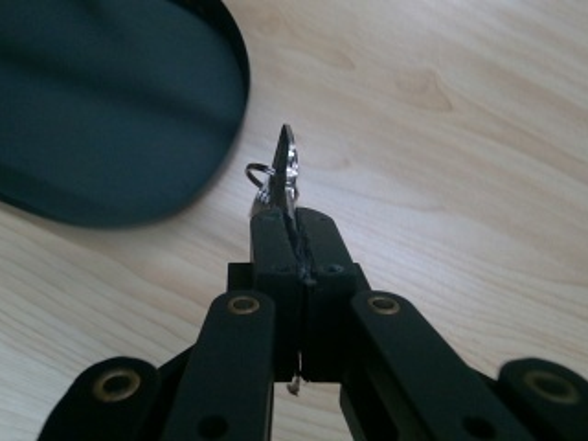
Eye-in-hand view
- How much distance separates the camera from the spot at pixel column 498, row 100?
- about 26.5 cm
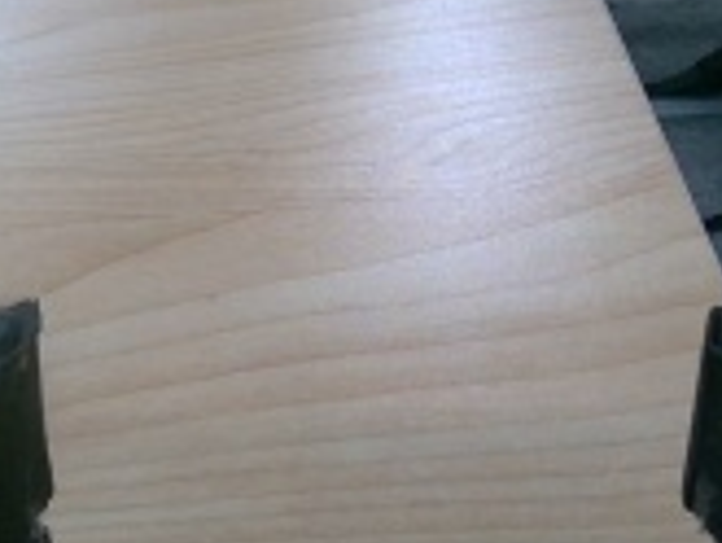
- How much distance separates the camera from the spot at pixel column 229, row 488?
- about 14.9 cm
